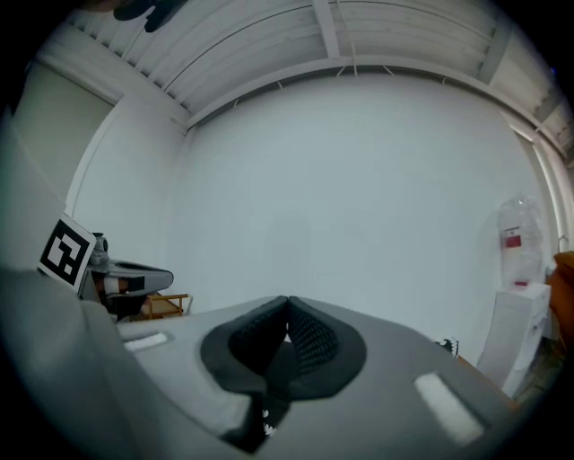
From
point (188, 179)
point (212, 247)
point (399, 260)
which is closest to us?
point (399, 260)

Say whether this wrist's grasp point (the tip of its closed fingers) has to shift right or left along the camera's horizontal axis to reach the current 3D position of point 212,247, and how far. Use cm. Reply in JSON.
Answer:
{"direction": "left", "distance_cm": 47.5}

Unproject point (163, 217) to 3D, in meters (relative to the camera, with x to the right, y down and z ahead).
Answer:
(-1.357, -0.131, 1.172)

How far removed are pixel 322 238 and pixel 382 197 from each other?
1.068 feet

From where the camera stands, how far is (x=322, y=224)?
589 mm

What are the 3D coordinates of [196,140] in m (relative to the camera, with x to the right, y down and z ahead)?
(-1.104, -1.079, 1.284)

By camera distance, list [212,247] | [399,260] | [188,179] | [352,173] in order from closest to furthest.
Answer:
[399,260]
[352,173]
[212,247]
[188,179]

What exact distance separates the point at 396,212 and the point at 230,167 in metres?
1.063

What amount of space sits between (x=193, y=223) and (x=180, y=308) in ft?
2.097

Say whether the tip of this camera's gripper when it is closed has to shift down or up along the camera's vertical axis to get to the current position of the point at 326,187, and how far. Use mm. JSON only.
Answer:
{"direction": "up", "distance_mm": 256}

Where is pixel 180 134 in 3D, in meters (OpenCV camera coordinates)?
(-1.445, -1.285, 1.313)

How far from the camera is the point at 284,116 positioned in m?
0.859

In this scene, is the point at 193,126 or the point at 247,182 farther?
the point at 193,126

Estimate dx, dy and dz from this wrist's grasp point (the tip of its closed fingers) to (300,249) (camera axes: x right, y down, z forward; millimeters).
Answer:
(60, 34, 493)

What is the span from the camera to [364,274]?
18.75 inches

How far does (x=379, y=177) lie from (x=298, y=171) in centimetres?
41.0

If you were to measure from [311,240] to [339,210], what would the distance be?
180 millimetres

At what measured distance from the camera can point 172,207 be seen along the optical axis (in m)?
1.127

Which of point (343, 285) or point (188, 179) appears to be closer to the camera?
point (343, 285)

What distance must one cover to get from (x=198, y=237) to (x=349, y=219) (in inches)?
37.67

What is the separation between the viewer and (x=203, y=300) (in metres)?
0.731

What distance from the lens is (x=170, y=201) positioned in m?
1.175

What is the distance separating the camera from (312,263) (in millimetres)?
564

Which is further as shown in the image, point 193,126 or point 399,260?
point 193,126

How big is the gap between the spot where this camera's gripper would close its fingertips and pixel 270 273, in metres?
0.542

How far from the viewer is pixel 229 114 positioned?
3.938 ft

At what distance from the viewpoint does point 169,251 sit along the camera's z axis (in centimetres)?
99.0
